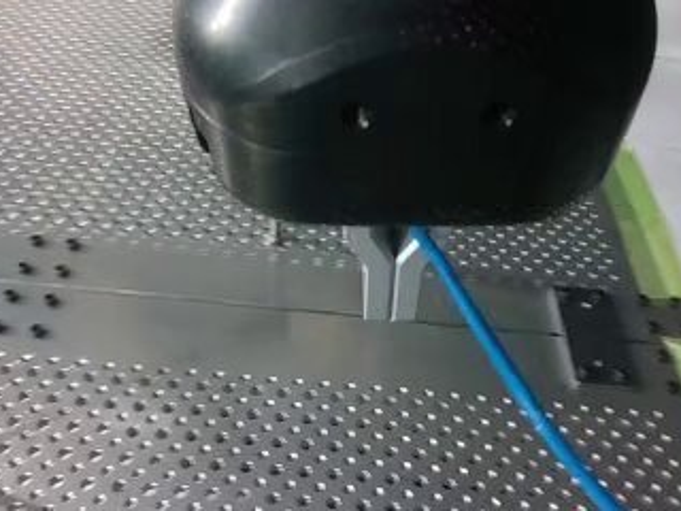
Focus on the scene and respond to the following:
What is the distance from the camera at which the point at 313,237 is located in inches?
23.19

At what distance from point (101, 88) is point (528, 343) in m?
0.514

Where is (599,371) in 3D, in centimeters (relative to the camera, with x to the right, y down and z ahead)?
(20.6, 9.3, 51.5)

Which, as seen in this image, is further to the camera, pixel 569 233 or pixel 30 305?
pixel 569 233

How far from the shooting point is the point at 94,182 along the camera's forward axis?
608 mm

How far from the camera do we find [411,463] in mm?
450

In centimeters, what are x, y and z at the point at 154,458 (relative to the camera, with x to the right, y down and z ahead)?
(-12.6, 13.7, 43.3)

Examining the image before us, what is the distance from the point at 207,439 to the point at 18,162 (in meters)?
0.344

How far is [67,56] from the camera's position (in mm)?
737

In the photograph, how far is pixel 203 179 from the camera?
0.625 metres

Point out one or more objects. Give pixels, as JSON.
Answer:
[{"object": "blue cable", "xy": [501, 369]}]

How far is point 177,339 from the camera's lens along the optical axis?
1.637 ft

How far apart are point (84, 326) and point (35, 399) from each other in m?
0.066

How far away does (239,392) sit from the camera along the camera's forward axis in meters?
0.474

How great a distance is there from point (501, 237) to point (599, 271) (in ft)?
0.306

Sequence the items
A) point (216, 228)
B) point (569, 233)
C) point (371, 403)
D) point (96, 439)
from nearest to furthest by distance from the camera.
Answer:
1. point (96, 439)
2. point (371, 403)
3. point (216, 228)
4. point (569, 233)

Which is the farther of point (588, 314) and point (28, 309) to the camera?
point (588, 314)

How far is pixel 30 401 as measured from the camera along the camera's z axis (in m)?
0.452
